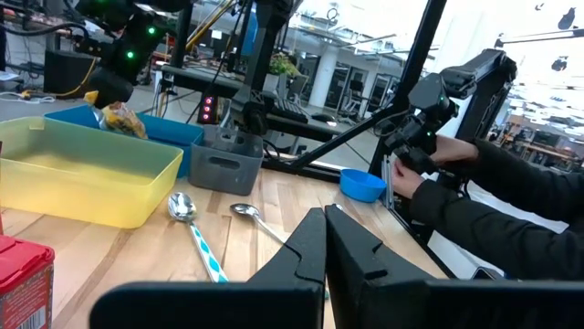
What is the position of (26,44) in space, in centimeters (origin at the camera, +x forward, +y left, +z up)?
(364.2, 332.7, 152.6)

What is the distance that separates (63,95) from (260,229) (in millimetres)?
4332

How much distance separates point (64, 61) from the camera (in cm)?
353.0

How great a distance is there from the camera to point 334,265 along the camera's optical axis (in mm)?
82

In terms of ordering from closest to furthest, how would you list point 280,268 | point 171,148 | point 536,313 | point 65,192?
point 536,313 < point 280,268 < point 65,192 < point 171,148

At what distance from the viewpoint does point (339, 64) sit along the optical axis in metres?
3.95

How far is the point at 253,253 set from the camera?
0.41 m

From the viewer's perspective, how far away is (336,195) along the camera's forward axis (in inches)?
27.97

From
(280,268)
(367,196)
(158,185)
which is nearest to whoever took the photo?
(280,268)

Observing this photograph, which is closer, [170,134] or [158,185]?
[158,185]

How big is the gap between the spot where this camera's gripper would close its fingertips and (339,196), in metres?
0.61

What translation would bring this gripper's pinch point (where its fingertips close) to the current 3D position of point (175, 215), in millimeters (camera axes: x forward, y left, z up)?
(315, 181, -50)

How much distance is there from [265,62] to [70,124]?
40.7cm

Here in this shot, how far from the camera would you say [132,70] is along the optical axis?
52.8cm

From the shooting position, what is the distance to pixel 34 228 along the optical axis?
341mm

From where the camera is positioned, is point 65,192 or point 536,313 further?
point 65,192

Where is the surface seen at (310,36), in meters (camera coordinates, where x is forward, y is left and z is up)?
(3.870, -0.211, 1.720)

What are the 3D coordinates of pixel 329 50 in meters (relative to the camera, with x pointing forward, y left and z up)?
(3.908, -0.467, 1.542)

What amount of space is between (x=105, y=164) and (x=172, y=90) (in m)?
0.78

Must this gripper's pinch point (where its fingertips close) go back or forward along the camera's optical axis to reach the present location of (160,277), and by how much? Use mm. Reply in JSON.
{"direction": "forward", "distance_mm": 213}

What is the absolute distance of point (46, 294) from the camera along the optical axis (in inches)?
8.47

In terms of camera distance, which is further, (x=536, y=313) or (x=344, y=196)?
(x=344, y=196)

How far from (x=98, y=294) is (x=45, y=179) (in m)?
0.17

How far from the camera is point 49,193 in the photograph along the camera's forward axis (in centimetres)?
35.8

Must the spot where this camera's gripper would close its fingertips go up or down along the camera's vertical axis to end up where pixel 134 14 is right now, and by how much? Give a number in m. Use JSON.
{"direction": "up", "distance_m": 0.276}

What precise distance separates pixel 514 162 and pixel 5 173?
745 millimetres

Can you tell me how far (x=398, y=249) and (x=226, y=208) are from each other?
0.31m
